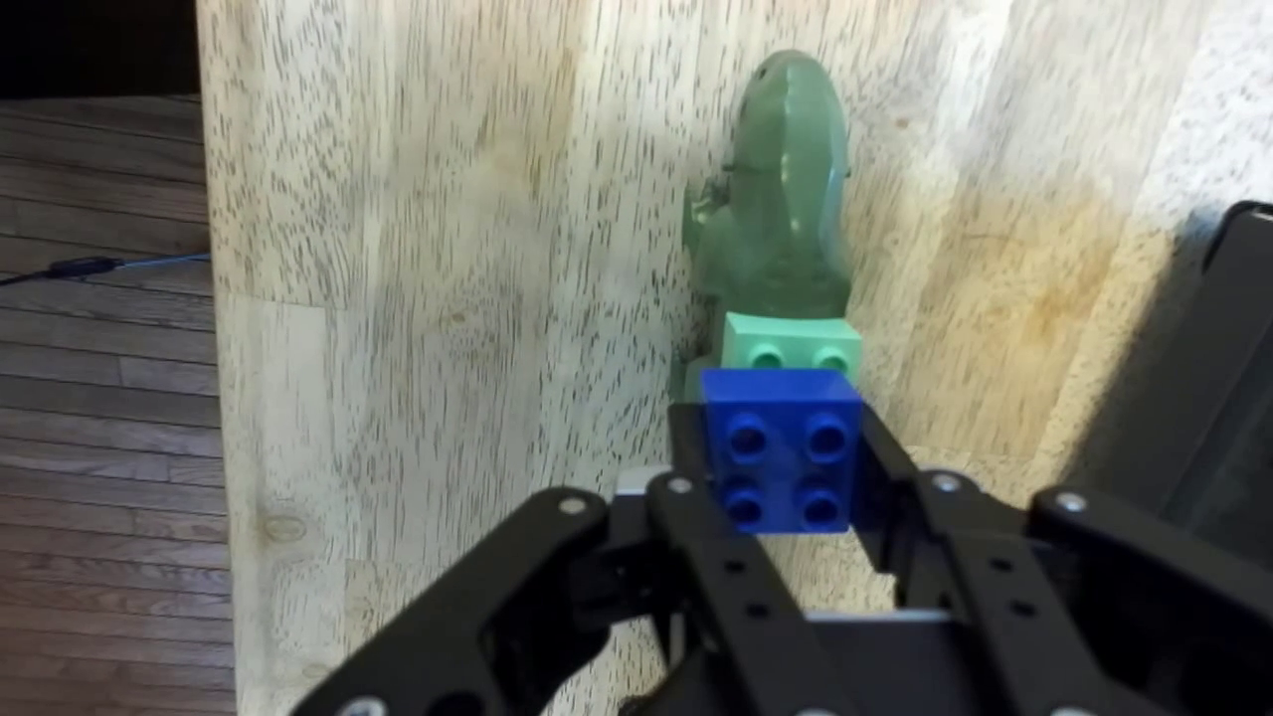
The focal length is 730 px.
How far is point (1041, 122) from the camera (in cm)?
23.6
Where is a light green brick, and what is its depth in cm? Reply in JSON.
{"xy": [767, 341], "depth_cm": 18.0}
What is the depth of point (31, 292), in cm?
112.1
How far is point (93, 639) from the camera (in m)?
1.387
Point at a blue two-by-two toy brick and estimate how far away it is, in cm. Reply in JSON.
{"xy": [784, 414], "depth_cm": 14.8}
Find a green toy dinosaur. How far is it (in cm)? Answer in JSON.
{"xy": [762, 237], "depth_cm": 18.7}
